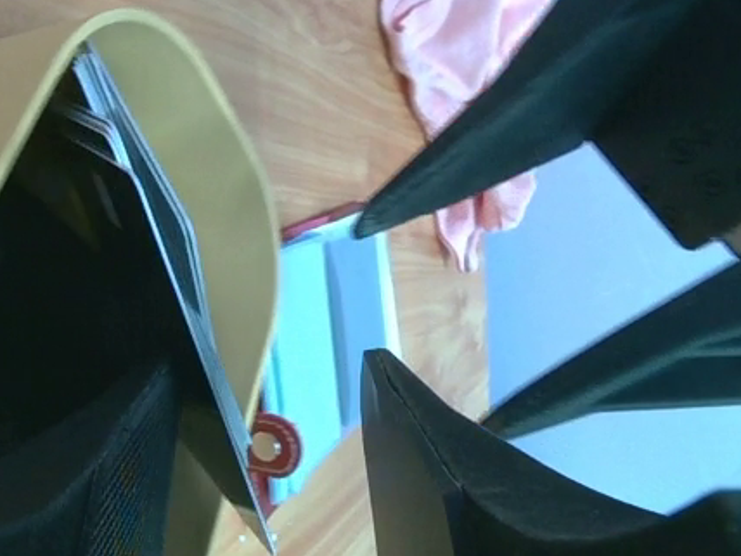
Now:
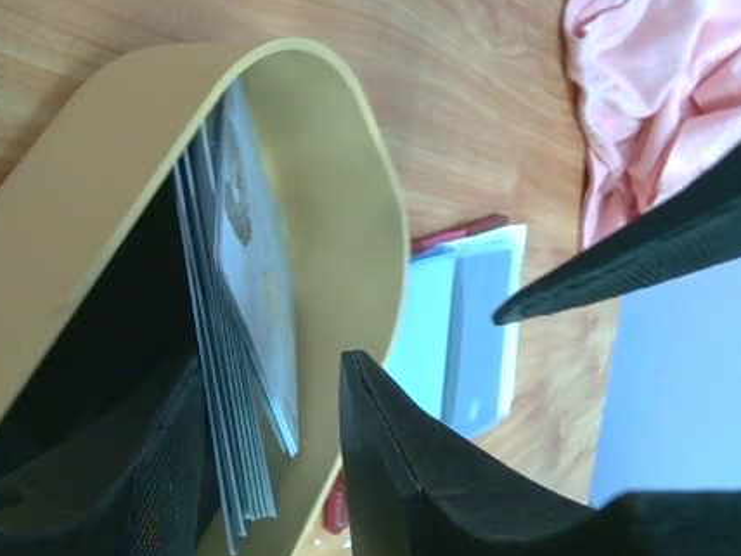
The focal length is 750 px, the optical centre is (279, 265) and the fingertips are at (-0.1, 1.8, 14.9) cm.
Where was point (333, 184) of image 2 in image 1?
[193, 164]
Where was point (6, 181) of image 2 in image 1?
out of view
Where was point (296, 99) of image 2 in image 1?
[142, 78]
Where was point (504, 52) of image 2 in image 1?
[333, 49]
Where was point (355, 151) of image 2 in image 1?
[207, 125]
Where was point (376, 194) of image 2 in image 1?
[235, 169]
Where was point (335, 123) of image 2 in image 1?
[183, 99]
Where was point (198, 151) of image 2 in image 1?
[55, 118]
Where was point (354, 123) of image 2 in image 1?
[200, 96]
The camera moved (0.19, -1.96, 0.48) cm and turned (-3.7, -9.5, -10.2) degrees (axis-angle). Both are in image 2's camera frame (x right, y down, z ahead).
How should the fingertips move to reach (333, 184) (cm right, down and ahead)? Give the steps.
Same point in image 1: (193, 164)
Lens distortion: small
With the camera's turn undone = (193, 164) rotated by (3.7, 9.5, 10.2) degrees = (341, 112)
Disparity in y = 112 - 184 = -72 px
Pixels from centre = 112 - 265 = -153 px
Depth = (focal length × move down - pixels from centre × move ahead) / disparity = (750 × (-1.96) - (-153) × 0.48) / (-72) = (-1470 - (-73.44)) / (-72) = -1396.56 / (-72) = 19.4 cm
Right of the camera = (x - centre x) × depth / focal length = (333 - 279) × 19.4 / 750 = 1.4 cm
Down from the camera = (y - centre y) × depth / focal length = (184 - 265) × 19.4 / 750 = -2.1 cm
Offset = (right, down, depth) - fingertips = (1.4, -2.1, 19.4) - (-0.1, 1.8, 14.9) = (1.5, -3.9, 4.5) cm
Between the fingers? no
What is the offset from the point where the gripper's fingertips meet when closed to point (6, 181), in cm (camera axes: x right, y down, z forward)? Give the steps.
Same point in image 1: out of view, so can't triangulate
Depth by eye ≈ 13.8 cm
Right of the camera = (x - centre x) × depth / focal length = (6 - 279) × 13.8 / 750 = -5.0 cm
Down from the camera = (y - centre y) × depth / focal length = (181 - 265) × 13.8 / 750 = -1.5 cm
Offset = (right, down, depth) - fingertips = (-5.0, -1.5, 13.8) - (-0.1, 1.8, 14.9) = (-4.9, -3.3, -1.1) cm
Between the fingers? no
